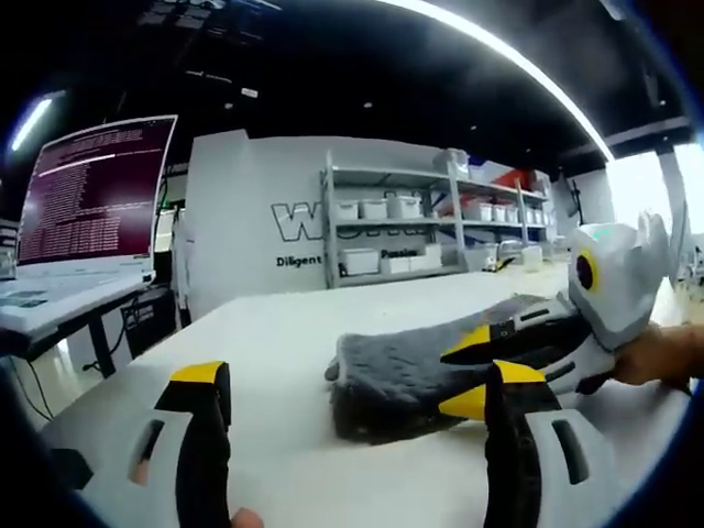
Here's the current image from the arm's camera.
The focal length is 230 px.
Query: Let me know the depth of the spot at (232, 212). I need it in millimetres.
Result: Roughly 2380 mm.
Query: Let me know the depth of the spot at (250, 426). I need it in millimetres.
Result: Roughly 149 mm.
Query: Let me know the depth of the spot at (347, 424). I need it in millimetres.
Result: Roughly 155 mm.
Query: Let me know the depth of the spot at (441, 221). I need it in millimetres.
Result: Roughly 2506 mm.
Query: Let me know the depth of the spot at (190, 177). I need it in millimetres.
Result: Roughly 2116 mm.
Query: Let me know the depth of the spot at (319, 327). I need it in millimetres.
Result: Roughly 470 mm.
